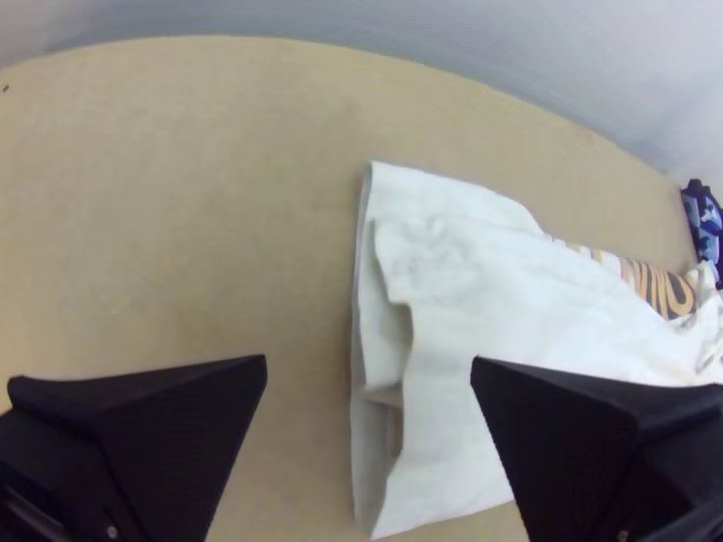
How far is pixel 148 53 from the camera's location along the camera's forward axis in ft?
0.572

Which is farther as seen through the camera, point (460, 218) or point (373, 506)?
point (460, 218)

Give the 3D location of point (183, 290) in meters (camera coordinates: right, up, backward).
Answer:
(-0.089, -0.009, -0.157)

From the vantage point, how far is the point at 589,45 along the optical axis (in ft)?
1.050

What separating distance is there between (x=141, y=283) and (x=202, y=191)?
2.33 inches

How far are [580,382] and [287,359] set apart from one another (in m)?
0.136

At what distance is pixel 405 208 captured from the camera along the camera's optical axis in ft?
0.619

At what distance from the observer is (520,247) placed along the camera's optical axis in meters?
0.196

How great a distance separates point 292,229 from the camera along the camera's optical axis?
183 mm

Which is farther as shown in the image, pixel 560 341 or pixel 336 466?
pixel 560 341

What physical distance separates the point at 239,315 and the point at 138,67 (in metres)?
0.187

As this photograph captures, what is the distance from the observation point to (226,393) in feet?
0.258

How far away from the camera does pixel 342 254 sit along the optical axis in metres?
0.189

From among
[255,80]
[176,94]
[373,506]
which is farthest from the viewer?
[255,80]

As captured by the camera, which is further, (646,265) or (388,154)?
(646,265)

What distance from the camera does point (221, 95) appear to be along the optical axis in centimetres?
18.6

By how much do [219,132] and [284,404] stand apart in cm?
15.6

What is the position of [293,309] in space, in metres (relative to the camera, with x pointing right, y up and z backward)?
(-0.035, -0.020, -0.173)

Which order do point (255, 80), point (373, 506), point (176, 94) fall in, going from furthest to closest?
point (255, 80), point (176, 94), point (373, 506)

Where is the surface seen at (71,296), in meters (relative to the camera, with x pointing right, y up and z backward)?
(-0.151, -0.012, -0.134)

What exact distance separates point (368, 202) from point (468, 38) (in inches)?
12.69

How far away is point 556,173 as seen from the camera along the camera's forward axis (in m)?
0.279

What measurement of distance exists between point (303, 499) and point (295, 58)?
278 mm
